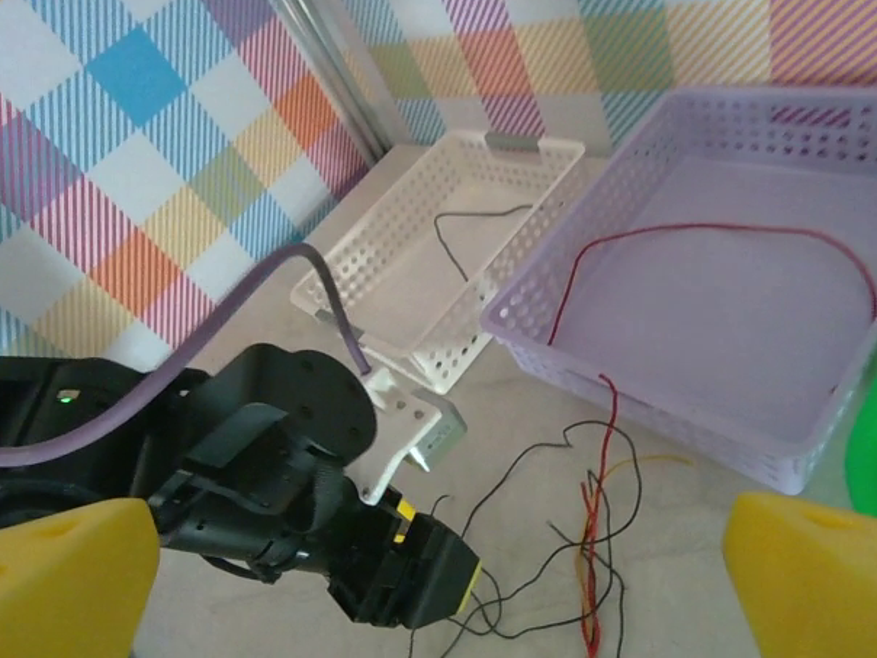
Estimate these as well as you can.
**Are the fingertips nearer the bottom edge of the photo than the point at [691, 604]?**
no

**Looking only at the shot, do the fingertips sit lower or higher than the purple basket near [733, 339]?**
lower

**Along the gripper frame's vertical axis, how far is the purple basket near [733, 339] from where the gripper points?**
14.9 cm down

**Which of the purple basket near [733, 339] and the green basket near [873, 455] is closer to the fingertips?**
the green basket

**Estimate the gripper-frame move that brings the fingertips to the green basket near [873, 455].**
22.0 cm right, 11.7 cm down, 15.5 cm forward

